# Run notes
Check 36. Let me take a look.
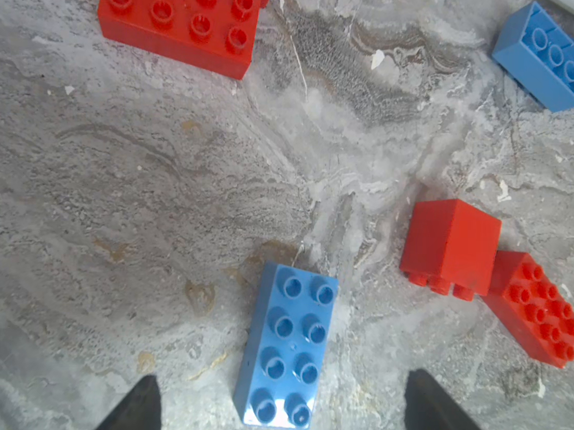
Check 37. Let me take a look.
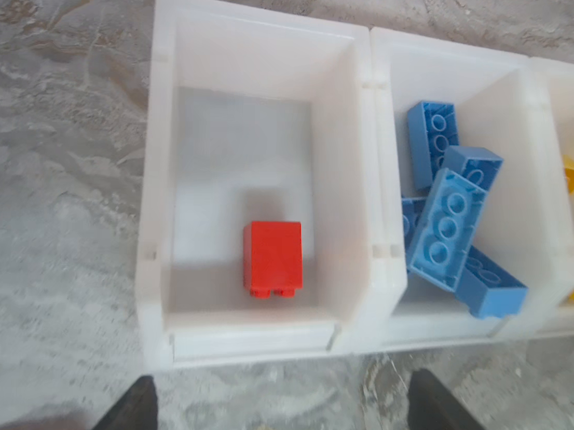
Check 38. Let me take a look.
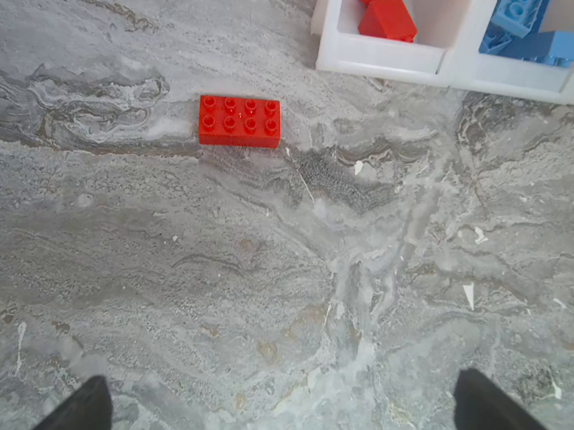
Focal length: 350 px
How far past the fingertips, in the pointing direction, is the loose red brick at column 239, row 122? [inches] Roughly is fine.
8 inches
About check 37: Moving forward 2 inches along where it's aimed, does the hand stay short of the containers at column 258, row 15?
yes
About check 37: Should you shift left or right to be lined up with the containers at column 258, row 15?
left
